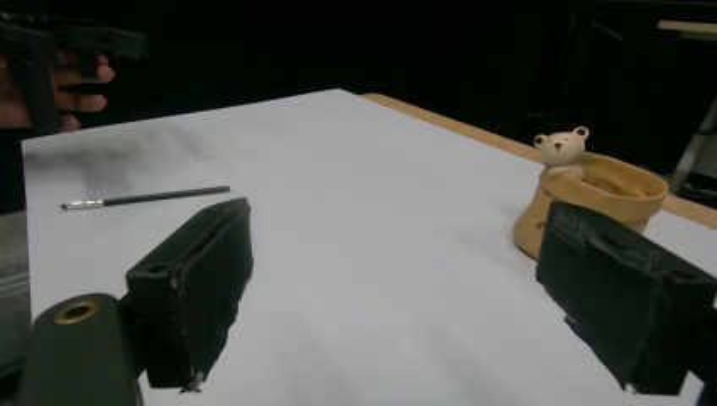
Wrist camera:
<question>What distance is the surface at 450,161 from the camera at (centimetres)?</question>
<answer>Roughly 45.7 cm</answer>
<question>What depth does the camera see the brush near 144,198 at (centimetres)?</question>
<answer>Roughly 35.7 cm</answer>
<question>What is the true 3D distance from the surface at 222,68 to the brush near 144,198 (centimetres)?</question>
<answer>Roughly 88.9 cm</answer>
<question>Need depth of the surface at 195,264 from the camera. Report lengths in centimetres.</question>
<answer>Roughly 6.9 cm</answer>
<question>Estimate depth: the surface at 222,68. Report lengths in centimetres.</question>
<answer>Roughly 112.0 cm</answer>
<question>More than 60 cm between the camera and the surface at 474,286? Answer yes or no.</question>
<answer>No</answer>
